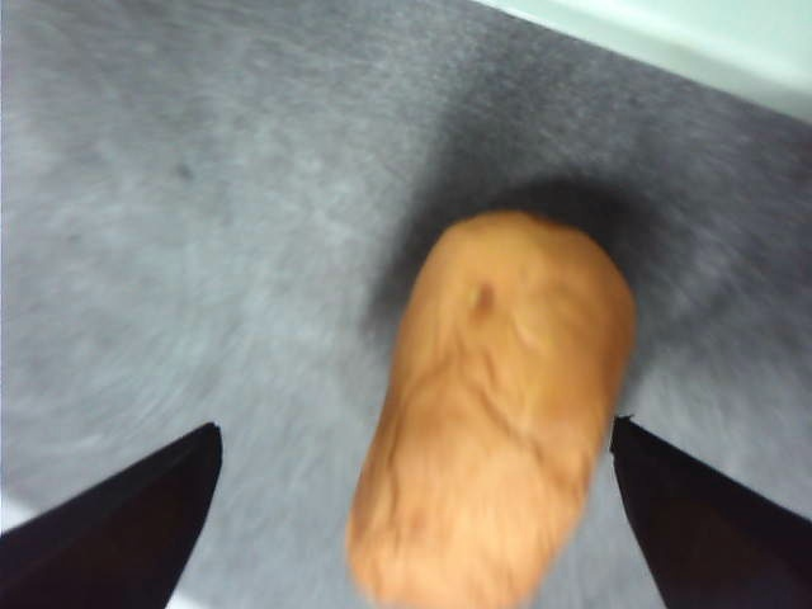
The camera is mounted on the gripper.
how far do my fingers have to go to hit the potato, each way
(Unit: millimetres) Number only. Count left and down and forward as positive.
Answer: [-15, -16, -12]
